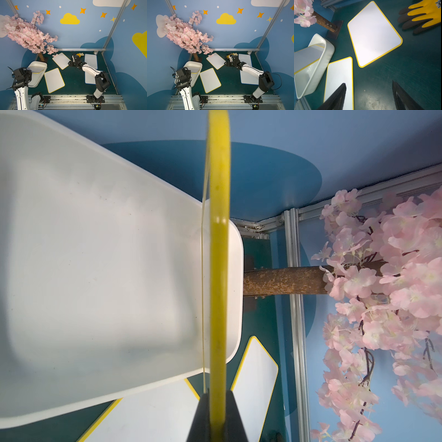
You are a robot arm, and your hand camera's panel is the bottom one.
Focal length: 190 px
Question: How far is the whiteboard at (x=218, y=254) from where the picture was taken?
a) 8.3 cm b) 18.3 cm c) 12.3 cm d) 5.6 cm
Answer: d

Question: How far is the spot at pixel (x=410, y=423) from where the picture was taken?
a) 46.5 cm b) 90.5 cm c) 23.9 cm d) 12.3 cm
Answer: a

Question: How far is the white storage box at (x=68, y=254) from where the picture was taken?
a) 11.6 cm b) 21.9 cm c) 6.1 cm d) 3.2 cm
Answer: b

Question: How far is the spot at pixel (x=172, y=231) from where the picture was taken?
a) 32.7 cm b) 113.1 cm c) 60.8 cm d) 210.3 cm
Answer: a

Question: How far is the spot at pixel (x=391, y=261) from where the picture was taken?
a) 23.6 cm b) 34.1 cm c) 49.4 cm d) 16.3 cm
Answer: a

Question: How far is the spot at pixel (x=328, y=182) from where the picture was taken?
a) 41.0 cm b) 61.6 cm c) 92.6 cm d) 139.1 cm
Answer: a

